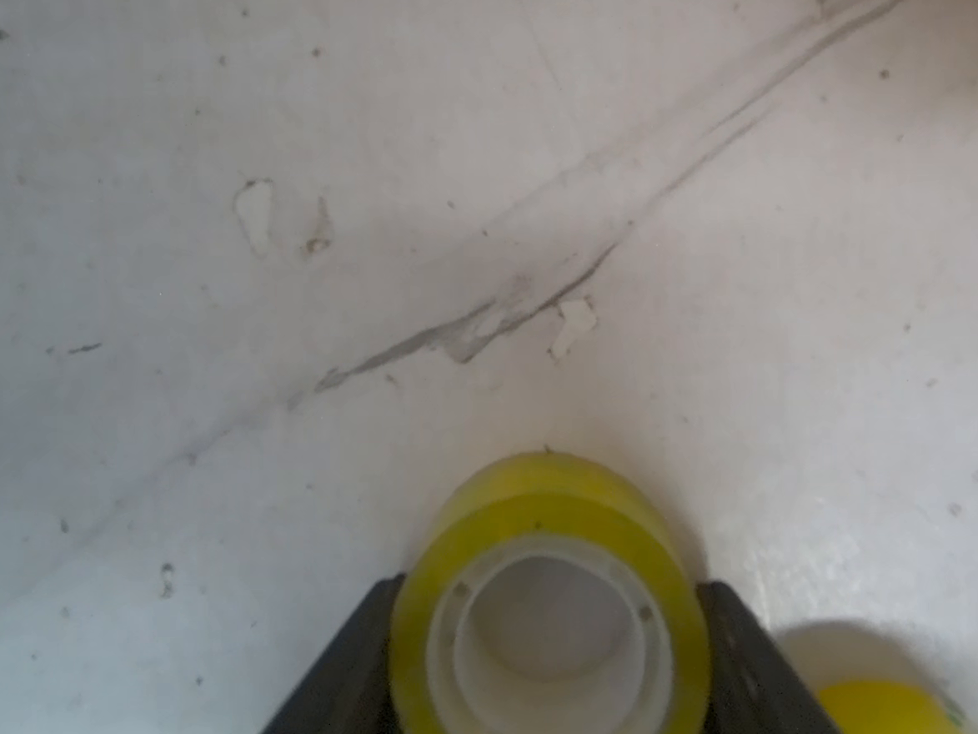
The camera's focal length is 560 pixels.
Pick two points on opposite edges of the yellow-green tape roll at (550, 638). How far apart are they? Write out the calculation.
Actual size ≈ 4.4 cm
Edge pixels: (392, 628), (705, 628)
Size in the image = 705 − 392 = 313 px
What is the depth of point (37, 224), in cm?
9.4
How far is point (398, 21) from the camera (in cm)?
9.1
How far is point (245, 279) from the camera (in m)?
0.10
